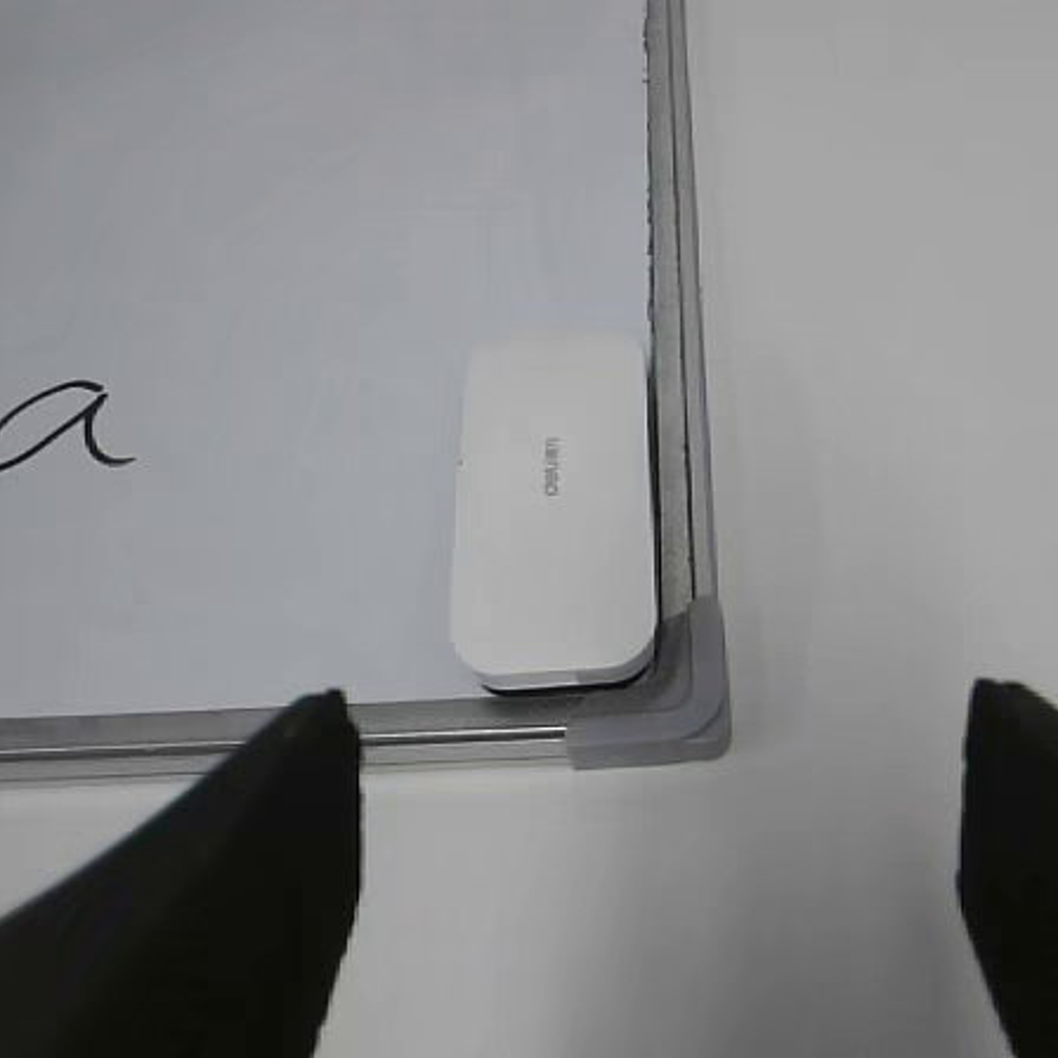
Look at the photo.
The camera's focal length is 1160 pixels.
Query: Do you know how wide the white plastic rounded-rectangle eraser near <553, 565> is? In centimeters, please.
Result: 6.0 centimeters
